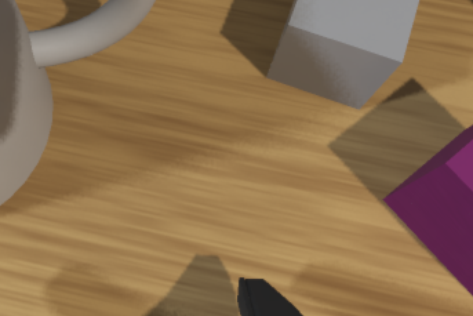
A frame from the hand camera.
Which way is the block at <468, 204> from the fingertips, left or right, and how far, in inches? A rough figure will do. Digits only. Count right as positive. -> 3
To grab the block at <348, 24>, do I steer left or right? -> right
For the tool to point directly at the block at <468, 204>, does it move up or down in the camera picture? -> up
For the tool to point directly at the block at <348, 24>, does it move up or down in the camera picture? -> up
The block at <348, 24>: still ahead of the fingertips after they advance 3 inches in the direction they face? (yes/no) -> no
